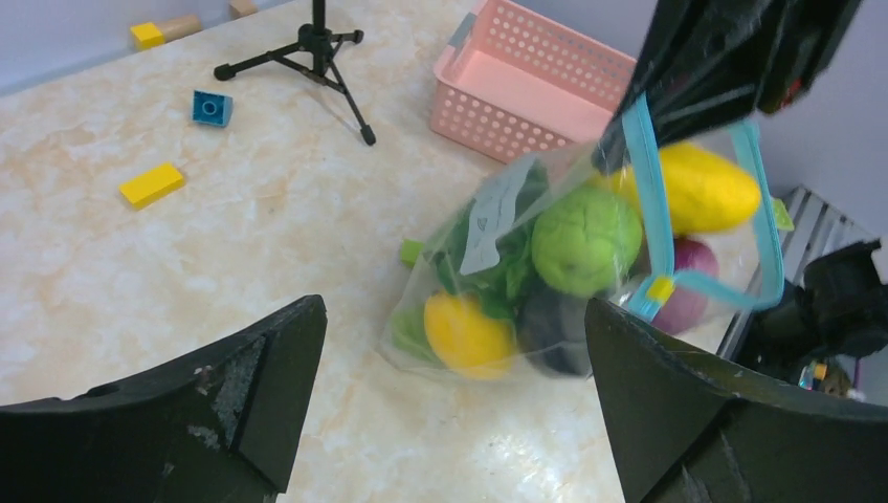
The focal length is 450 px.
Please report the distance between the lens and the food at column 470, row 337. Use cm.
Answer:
31.8 cm.
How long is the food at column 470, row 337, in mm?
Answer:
I'd guess 76 mm.
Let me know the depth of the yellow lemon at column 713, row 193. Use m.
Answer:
Around 0.234 m.
